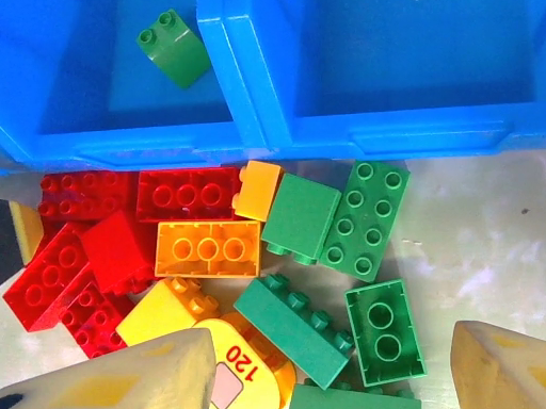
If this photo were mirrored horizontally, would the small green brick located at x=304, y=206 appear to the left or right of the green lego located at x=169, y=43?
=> left
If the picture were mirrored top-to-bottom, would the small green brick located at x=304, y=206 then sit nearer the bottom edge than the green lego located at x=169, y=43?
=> no
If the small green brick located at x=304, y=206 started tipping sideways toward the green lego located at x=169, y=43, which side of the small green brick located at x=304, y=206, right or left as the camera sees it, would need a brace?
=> left
